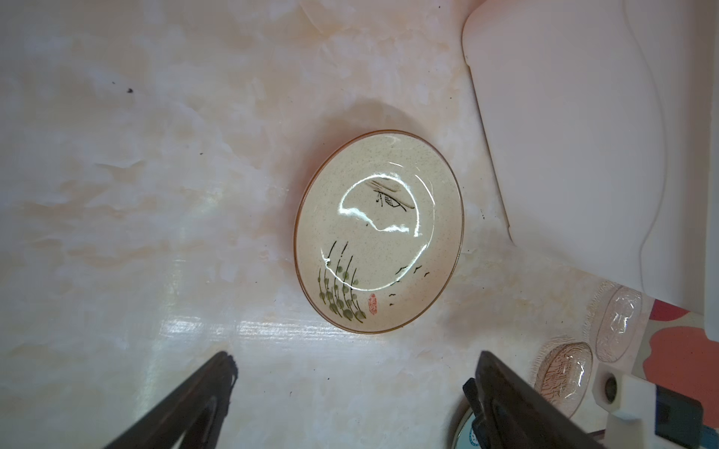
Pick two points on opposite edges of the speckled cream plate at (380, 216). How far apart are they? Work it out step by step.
Real size ~ 17.5 cm
Opposite edges: (378, 131), (378, 332)
Size in the image = 332 - 131 = 201 px
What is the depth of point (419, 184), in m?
0.26
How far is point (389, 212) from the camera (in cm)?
25.7
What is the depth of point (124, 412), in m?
0.20
